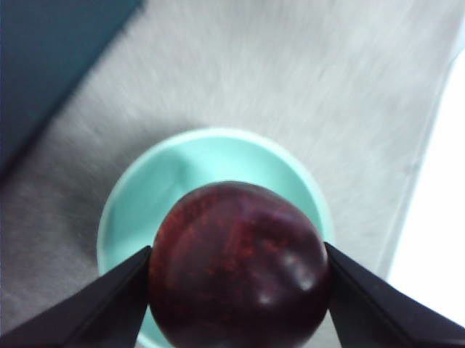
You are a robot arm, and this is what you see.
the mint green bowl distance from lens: 0.192 m.
